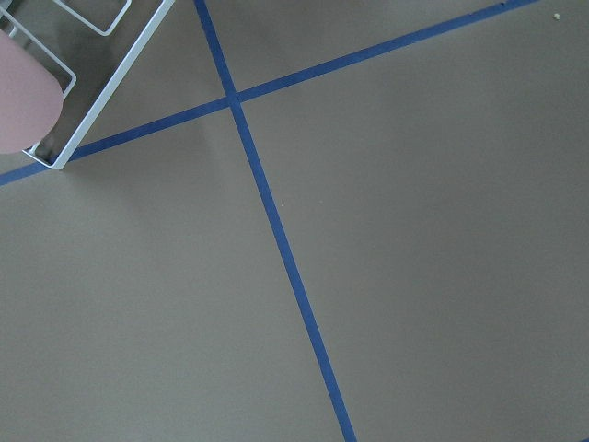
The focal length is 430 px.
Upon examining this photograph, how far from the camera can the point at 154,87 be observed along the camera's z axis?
1.281 ft

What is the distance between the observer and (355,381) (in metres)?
0.380

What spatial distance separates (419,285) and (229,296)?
0.170 metres

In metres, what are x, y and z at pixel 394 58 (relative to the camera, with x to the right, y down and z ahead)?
(0.091, -0.151, 0.392)

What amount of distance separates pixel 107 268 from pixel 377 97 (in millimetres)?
289

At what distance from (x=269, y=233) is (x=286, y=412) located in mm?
160

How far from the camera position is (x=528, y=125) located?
0.389 metres

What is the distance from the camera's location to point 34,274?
38.4 cm

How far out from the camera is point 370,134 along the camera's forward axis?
1.276 ft

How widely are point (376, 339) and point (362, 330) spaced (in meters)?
0.015

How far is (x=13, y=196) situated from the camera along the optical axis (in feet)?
1.269

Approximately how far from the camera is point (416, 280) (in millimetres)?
384

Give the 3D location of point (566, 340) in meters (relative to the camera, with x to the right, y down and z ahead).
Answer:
(0.243, 0.104, 0.382)

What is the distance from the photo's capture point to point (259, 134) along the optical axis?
1.276 ft

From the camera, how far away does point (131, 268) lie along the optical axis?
1.260ft

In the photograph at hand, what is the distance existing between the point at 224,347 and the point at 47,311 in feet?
0.530

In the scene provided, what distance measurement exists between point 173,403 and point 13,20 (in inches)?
13.51

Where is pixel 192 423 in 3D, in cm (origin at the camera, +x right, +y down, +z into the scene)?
(-9.0, 17.7, 37.9)
